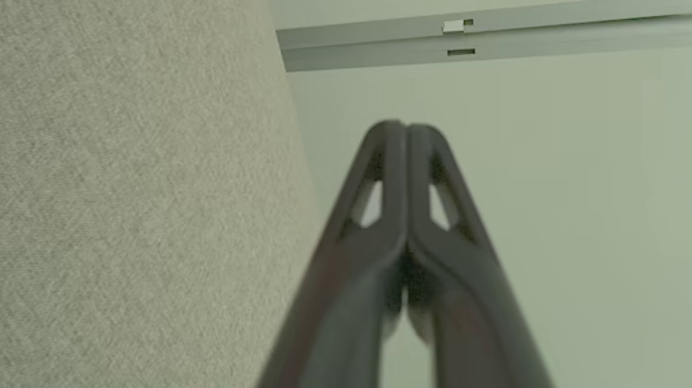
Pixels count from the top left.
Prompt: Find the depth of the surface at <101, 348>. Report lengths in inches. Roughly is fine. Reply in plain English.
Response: Depth: 9 in.

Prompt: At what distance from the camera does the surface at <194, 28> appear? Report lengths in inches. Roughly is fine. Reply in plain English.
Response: Depth: 12 in.

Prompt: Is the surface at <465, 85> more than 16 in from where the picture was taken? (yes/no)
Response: Yes.

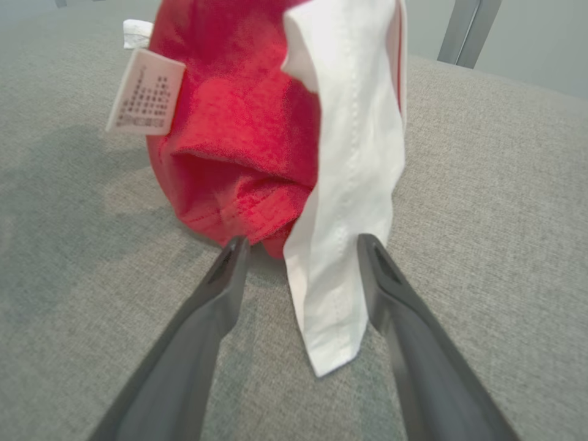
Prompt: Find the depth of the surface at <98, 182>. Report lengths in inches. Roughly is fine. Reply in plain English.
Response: Depth: 6 in.

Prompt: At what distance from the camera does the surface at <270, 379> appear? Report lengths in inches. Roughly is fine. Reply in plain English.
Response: Depth: 4 in.

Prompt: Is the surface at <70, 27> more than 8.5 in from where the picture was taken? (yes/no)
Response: Yes.

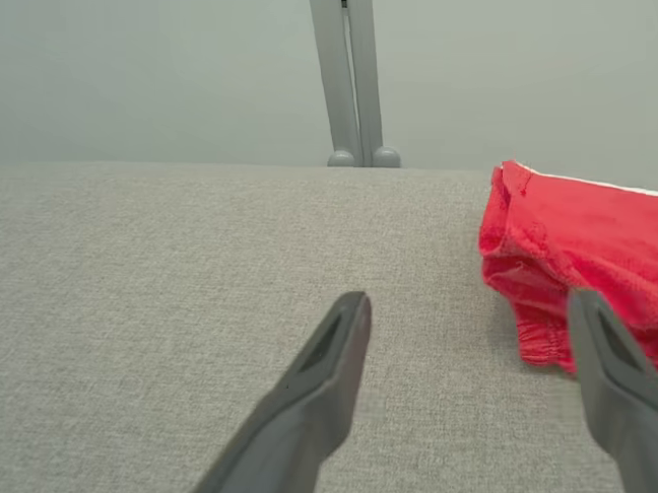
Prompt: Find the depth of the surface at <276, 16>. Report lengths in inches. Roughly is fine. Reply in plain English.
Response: Depth: 24 in.

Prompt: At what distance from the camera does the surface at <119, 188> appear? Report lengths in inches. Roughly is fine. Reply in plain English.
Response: Depth: 15 in.

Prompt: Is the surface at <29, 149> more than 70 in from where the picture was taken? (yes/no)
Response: No.

